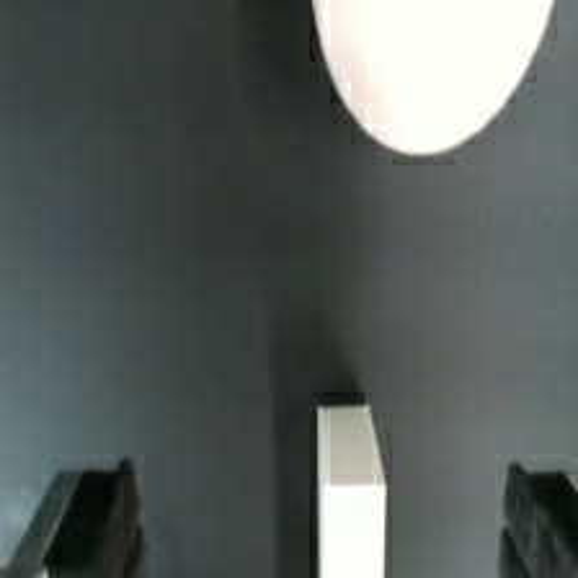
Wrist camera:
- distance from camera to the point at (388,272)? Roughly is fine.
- 153 mm
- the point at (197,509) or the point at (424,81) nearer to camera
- The point at (424,81)
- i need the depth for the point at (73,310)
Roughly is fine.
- 154 mm
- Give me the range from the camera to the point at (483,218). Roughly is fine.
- 149 mm
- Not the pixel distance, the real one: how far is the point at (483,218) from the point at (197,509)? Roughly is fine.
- 130 mm
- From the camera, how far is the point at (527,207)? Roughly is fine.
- 149 mm
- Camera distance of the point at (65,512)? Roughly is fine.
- 71 mm
